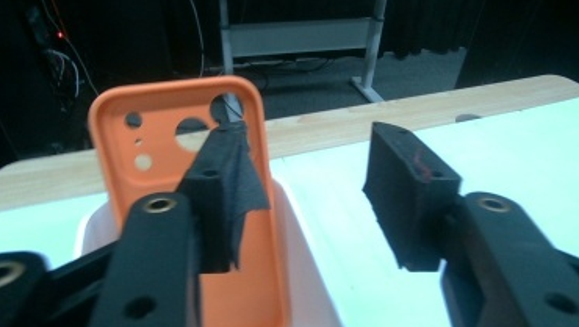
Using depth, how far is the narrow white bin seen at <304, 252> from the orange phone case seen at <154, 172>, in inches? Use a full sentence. The actual distance between the narrow white bin seen at <304, 252> and the orange phone case seen at <154, 172> is close to 3.2 in.
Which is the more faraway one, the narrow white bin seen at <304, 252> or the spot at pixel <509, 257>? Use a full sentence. Given the narrow white bin seen at <304, 252> and the spot at pixel <509, 257>, the farther one from the lens is the narrow white bin seen at <304, 252>.
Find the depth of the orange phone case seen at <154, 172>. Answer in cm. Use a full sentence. The orange phone case seen at <154, 172> has a depth from the camera of 16.3 cm.
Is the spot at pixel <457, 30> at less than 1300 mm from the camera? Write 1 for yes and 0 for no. 0
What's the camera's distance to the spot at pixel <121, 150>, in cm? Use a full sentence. Seen from the camera, the spot at pixel <121, 150> lies at a depth of 15.7 cm.
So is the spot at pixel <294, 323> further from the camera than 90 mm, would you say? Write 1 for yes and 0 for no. 1
